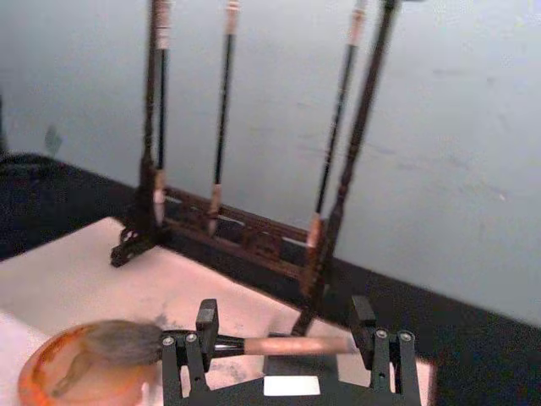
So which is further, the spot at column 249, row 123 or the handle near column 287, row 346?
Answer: spot at column 249, row 123
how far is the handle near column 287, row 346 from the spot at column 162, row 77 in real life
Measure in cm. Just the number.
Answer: 30.8
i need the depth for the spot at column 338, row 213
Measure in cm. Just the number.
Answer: 33.3
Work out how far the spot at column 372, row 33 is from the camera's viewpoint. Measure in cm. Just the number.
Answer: 41.8
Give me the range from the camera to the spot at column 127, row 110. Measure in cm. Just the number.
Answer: 64.7
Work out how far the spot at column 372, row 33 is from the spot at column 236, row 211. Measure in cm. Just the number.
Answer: 28.3
